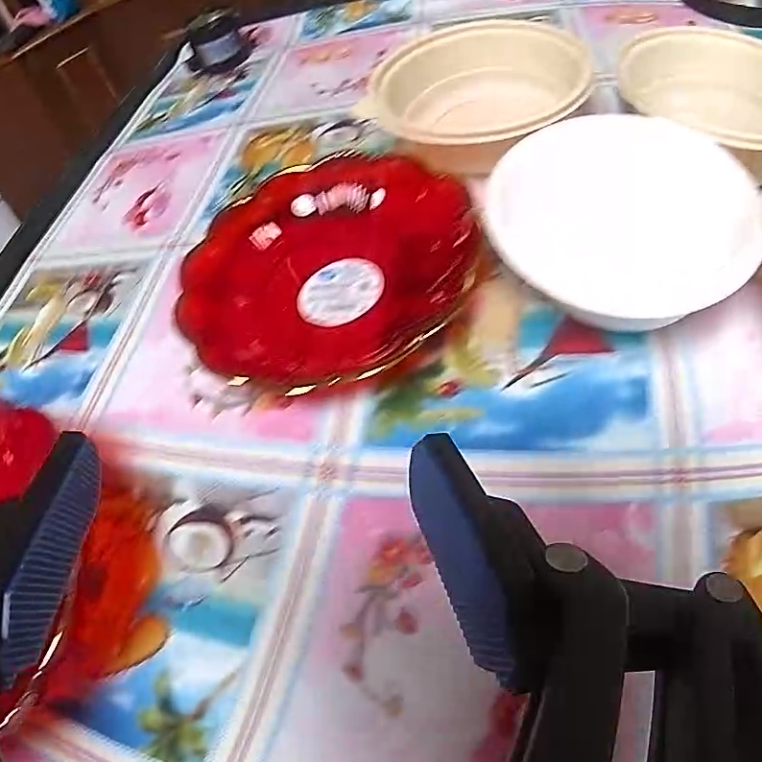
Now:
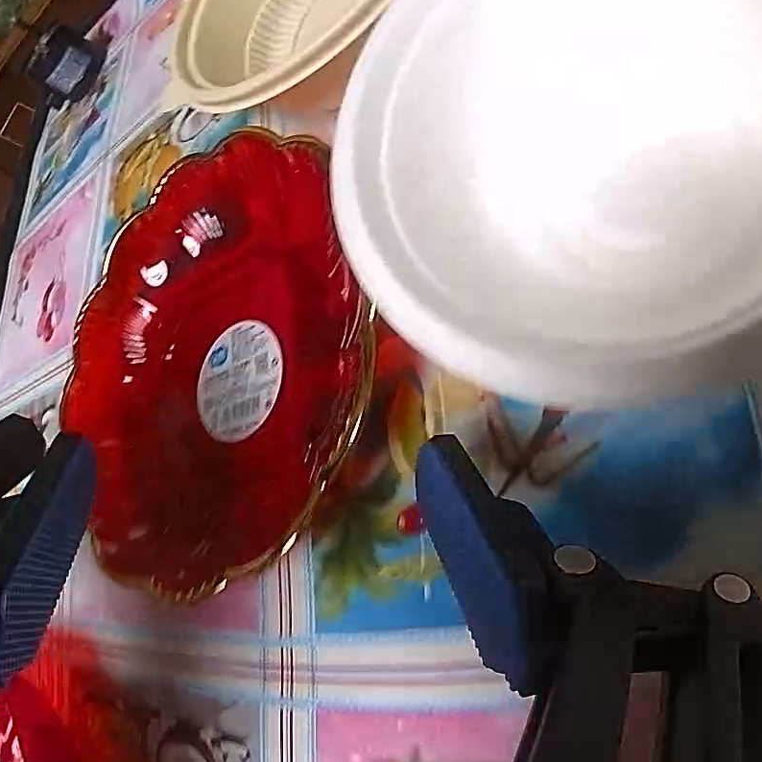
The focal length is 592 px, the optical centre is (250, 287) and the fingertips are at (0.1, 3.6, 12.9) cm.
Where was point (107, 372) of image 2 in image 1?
[234, 253]
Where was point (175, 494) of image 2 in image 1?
[268, 340]
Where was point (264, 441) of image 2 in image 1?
[350, 330]
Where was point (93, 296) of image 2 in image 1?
[233, 206]
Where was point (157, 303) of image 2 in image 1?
[292, 226]
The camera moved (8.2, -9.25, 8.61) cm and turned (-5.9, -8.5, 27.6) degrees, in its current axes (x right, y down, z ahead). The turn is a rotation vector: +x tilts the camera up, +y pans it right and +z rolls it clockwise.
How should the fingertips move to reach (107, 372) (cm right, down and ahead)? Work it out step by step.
Same point in image 1: (234, 253)
Lens distortion: small
Without the rotation = (234, 253) rotated by (5.9, 8.5, -27.6) degrees = (290, 184)
Parallax in y = 184 − 372 = -188 px
Pixels from centre = 184 − 287 = -103 px
Depth = (focal length × move down − pixels from centre × move ahead) / parallax = (592 × (-9.25) − (-103) × 8.61) / (-188) = (-5476 − (-886.83)) / (-188) = -4589.17 / (-188) = 24.4 cm
Right of the camera ≈ -6.1 cm
Down from the camera ≈ 3.6 cm
From the fingertips = (right, down, depth) − fingertips = (-6.1, 3.6, 24.4) − (0.1, 3.6, 12.9) = (-6.2, 0.0, 11.5) cm
Would the fingertips close on that exact spot? no
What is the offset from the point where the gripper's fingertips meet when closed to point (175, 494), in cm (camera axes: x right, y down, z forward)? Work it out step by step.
Same point in image 1: (268, 340)
Lens distortion: small
Without the rotation = (268, 340) rotated by (5.9, 8.5, -27.6) degrees = (362, 246)
Parallax in y = 246 − 494 = -248 px
Pixels from centre = 246 − 287 = -41 px
Depth = (focal length × move down − pixels from centre × move ahead) / parallax = (592 × (-9.25) − (-41) × 8.61) / (-248) = (-5476 − (-353.01)) / (-248) = -5122.99 / (-248) = 20.7 cm
Right of the camera ≈ -2.8 cm
Down from the camera ≈ 7.6 cm
From the fingertips = (right, down, depth) − fingertips = (-2.8, 7.6, 20.7) − (0.1, 3.6, 12.9) = (-2.9, 4.0, 7.8) cm
Would the fingertips close on that exact spot? no
